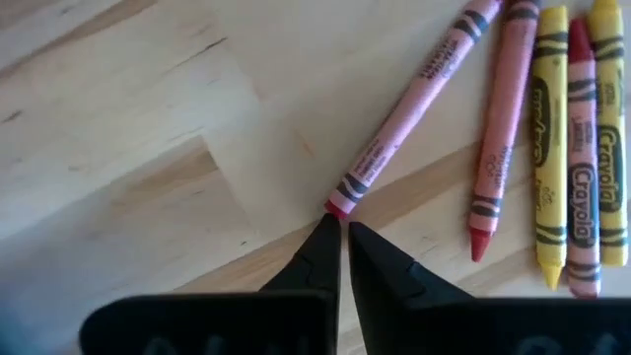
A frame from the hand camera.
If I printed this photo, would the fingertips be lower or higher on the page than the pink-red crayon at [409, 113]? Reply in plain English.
The fingertips are lower in the photo.
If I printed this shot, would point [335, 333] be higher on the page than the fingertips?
No.
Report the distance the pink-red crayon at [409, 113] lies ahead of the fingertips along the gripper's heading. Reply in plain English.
The forward offset of the pink-red crayon at [409, 113] from the gripper's fingertips along the tool axis is 0.5cm.
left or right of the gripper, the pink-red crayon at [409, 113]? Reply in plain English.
To center on the pink-red crayon at [409, 113], the arm must translate right.
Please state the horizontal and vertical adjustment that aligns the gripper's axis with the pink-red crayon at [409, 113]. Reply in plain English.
The in-plane displacement from the gripper axis to the pink-red crayon at [409, 113] amounts to 1.7cm to the right and 3.9cm up.
